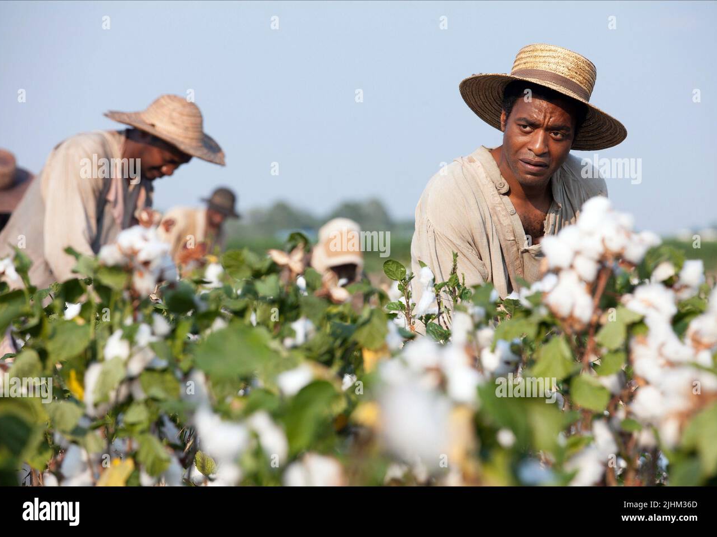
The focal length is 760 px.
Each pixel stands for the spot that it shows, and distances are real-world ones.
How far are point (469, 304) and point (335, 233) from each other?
527 centimetres

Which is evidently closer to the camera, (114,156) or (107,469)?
(107,469)

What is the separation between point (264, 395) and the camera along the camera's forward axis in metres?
1.01

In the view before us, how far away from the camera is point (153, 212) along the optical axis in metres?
1.38

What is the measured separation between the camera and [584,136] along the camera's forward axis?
3.39 metres

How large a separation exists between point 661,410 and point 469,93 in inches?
98.3

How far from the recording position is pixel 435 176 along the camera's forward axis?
3.15 m

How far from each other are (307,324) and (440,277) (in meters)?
1.66

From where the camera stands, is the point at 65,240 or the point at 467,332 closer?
the point at 467,332

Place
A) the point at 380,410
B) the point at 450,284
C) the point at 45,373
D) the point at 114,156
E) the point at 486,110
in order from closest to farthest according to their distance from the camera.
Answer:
the point at 380,410, the point at 45,373, the point at 450,284, the point at 486,110, the point at 114,156

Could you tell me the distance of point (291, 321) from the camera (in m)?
1.35

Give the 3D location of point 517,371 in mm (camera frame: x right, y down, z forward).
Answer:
(296, 191, 1416)

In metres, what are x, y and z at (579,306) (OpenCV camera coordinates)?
(0.34, 0.06, 1.17)

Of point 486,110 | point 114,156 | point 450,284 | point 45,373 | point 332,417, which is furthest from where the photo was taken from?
point 114,156

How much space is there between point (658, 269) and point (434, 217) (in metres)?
1.69

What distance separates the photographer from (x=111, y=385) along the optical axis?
1.14 m

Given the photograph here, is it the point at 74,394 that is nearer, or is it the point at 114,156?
the point at 74,394

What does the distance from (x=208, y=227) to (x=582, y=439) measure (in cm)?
690

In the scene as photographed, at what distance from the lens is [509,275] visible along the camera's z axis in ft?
9.95

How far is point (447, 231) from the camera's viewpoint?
2910 millimetres

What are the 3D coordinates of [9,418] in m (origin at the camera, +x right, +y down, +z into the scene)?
(-0.41, 0.18, 0.89)

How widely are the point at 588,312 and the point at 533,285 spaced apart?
183mm

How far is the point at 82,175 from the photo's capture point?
4.00 m
